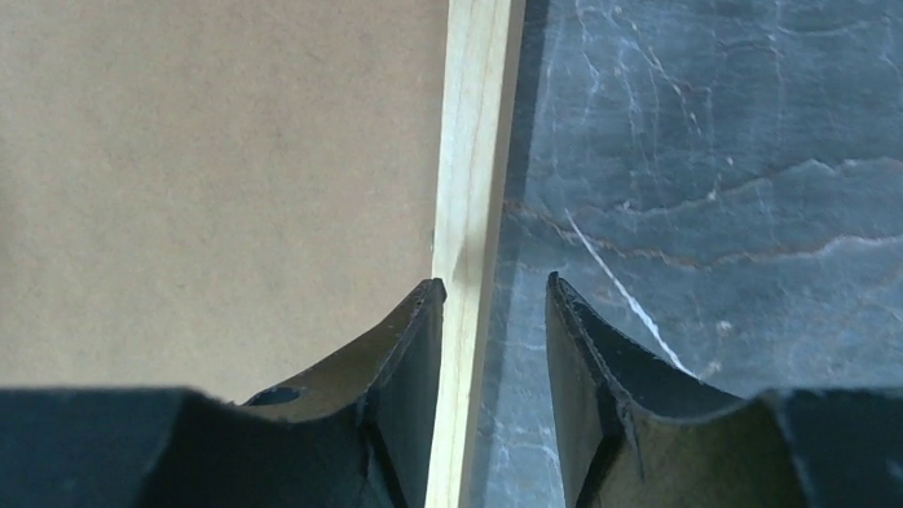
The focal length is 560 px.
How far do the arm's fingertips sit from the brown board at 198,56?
I'd put it at 11.2 centimetres.
